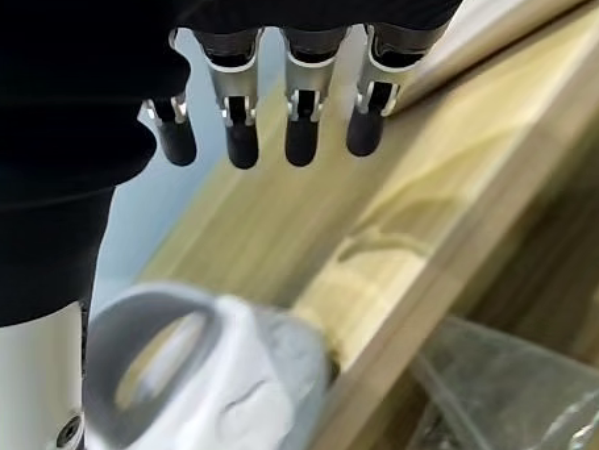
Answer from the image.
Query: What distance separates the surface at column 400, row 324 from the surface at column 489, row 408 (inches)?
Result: 7.5
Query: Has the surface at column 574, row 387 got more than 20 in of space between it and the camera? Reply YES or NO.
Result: NO
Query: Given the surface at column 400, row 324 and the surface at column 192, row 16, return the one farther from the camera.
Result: surface at column 400, row 324
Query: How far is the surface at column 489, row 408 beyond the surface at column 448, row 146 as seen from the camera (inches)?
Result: 3.8
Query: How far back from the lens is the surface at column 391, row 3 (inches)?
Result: 3.1
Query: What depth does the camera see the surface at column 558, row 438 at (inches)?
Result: 10.3
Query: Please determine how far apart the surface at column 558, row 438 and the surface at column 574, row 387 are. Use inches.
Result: 1.3
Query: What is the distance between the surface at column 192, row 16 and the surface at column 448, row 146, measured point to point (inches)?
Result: 6.4
